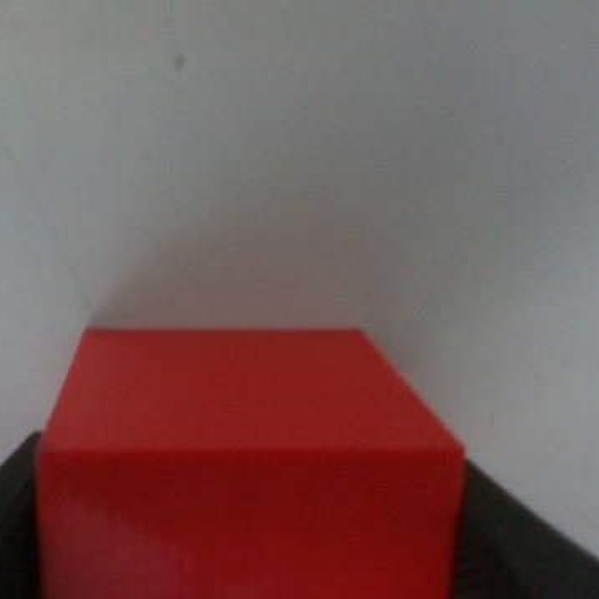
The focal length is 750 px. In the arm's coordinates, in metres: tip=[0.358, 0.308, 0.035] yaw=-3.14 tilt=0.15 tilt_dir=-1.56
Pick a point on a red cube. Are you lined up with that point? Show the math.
Red cube: at (247, 441)
Going straight down, the gripper lands at: (230, 498)
Gap right in the picture ≈ 0.000 m
Gap up in the picture ≈ 0.017 m
Picture right, in the arm's axes = (cos(yaw), sin(yaw)) = (cos(-3.14), sin(-3.14)) = (-1.000, -0.002)
Picture up, in the arm's axes = (-sin(yaw), cos(yaw)) = (0.002, -1.000)
Move = gap right × picture right + gap up × picture up = 0.000 × (-1.000, -0.002) + 0.017 × (0.002, -1.000) = (0.000, -0.017) m
Goal = tip + move = (0.358, 0.308) + (0.000, -0.017) = (0.358, 0.291) m
Length of the move = √(0.000² + (-0.017)²) = 0.017 m
Lined up (within 0.02 m)? 0.017 < 0.02, so yes
